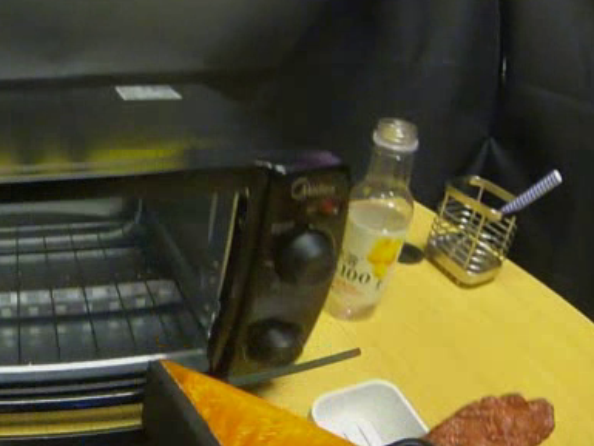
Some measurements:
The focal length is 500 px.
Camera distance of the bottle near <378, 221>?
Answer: 39.1 cm
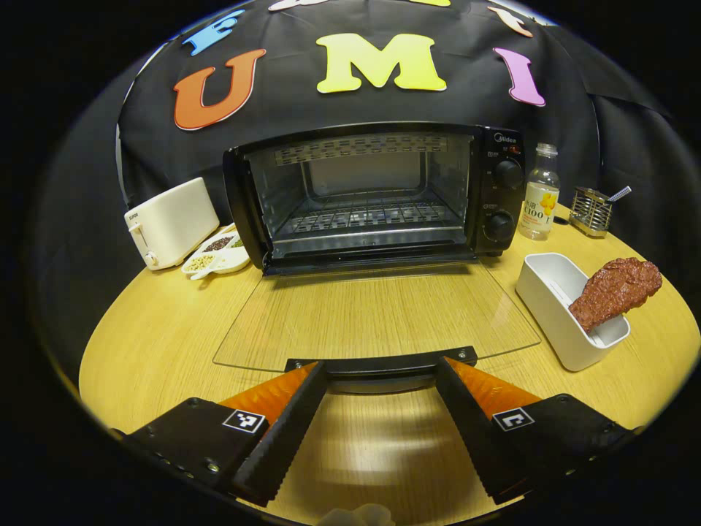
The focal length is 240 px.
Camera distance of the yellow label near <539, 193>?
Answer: 24.9 cm
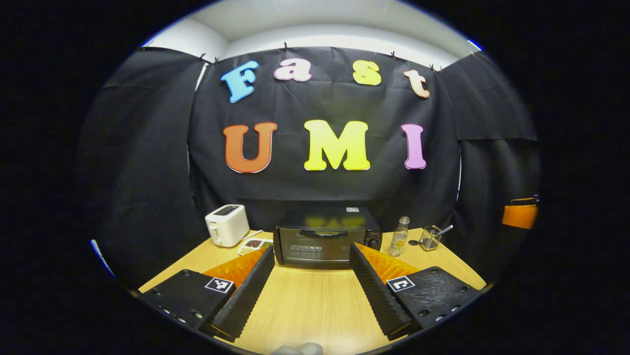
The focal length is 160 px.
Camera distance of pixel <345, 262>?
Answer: 43.4 cm
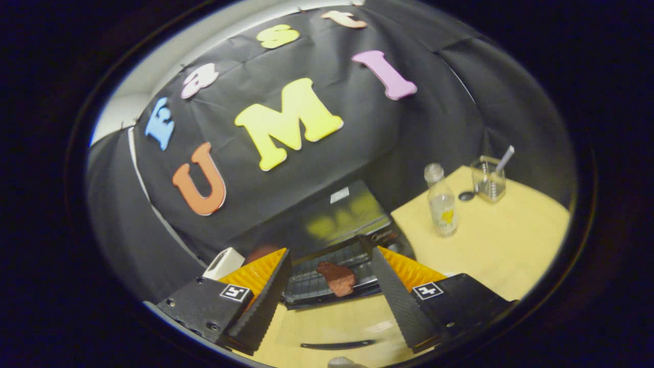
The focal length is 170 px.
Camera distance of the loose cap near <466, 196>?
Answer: 36.2 cm
